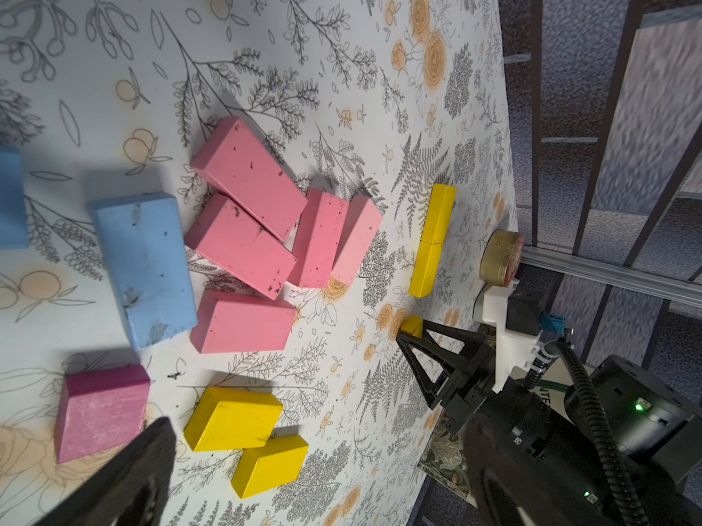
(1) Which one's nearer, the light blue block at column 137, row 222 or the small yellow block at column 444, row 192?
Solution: light blue block
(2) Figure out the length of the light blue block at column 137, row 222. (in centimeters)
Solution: 6.1
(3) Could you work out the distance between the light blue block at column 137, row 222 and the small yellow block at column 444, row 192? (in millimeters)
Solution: 289
